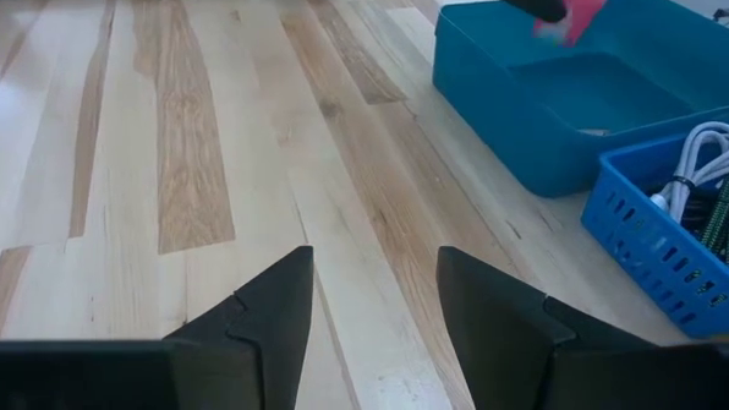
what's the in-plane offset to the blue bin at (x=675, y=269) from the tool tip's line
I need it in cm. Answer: right by 17.4 centimetres and down by 5.9 centimetres
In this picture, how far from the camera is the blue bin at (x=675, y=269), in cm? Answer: 21.6 centimetres
